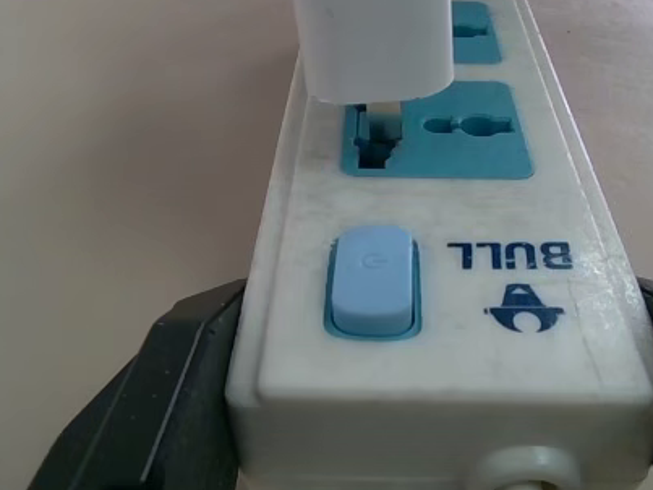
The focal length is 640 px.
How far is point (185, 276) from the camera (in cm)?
13.4
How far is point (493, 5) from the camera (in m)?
0.17
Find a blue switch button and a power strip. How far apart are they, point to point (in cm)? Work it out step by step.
Blue switch button: at (375, 258), depth ≈ 9.1 cm
Power strip: at (482, 356), depth ≈ 7.9 cm
Gap across the image ≈ 1.8 cm
Depth gap = 9.1 − 7.9 = 1.2 cm
Straight-line distance = √(gap across the image² + depth gap²) = √(1.8² + 1.2²) = 2.2 cm
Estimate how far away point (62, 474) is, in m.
0.06
